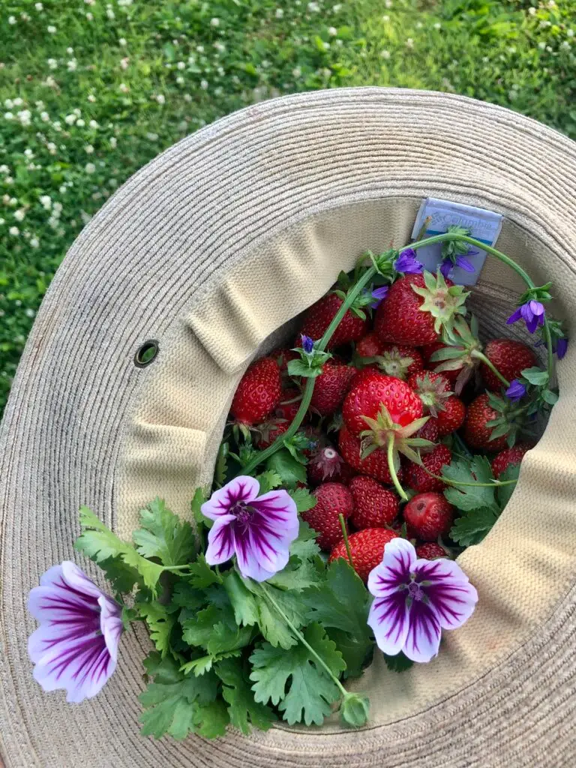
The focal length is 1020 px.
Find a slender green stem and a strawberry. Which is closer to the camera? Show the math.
Slender green stem: at (301, 638), depth ≈ 38.4 cm
Strawberry: at (418, 310), depth ≈ 44.0 cm
Compare the depths: 38.4 < 44.0
Closer: slender green stem
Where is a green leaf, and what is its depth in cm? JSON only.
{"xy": [301, 676], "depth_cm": 39.2}
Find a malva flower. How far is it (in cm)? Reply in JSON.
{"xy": [73, 633], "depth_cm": 36.0}
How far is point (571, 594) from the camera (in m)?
0.39
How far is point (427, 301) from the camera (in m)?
0.44
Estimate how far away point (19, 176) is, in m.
0.60
